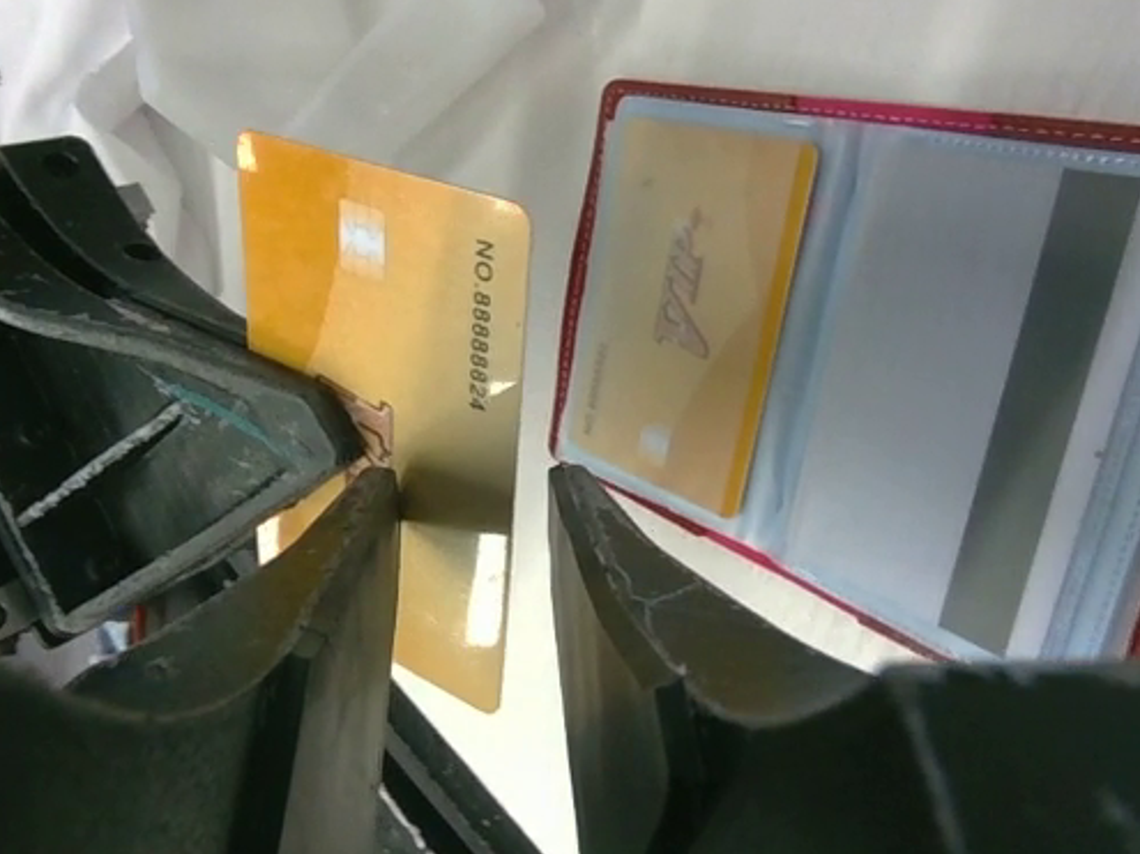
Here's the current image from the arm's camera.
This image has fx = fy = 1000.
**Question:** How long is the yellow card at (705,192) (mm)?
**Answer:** I'd guess 85 mm.

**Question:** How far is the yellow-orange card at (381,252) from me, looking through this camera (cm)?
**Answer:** Roughly 14 cm.

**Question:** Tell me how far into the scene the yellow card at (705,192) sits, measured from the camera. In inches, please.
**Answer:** It's roughly 9 in from the lens.

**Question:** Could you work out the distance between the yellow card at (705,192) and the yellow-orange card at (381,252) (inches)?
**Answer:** Looks like 4 in.

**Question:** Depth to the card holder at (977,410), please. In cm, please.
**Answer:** 18 cm from the camera.

